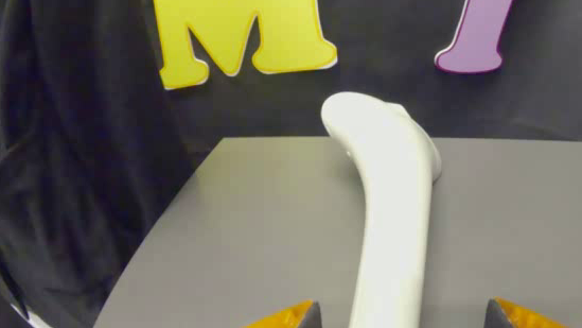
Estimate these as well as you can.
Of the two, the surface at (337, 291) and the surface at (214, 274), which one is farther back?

The surface at (214, 274)

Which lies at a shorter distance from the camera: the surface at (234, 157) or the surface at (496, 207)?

The surface at (496, 207)

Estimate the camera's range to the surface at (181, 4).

53.0 cm

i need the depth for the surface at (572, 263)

15.2 cm

